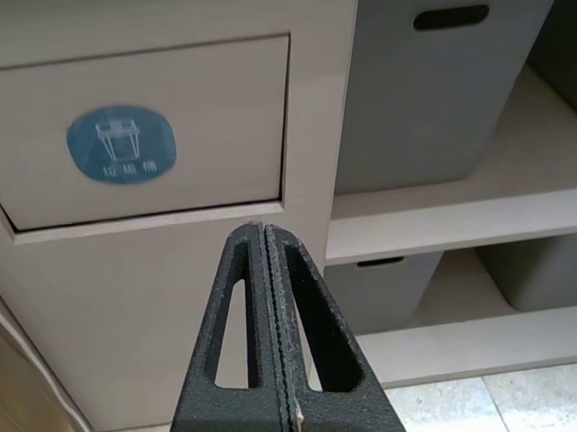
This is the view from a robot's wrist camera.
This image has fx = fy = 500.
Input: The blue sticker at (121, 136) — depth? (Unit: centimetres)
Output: ~45.5 centimetres.
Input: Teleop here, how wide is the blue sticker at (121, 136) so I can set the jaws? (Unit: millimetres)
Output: ~98 millimetres.
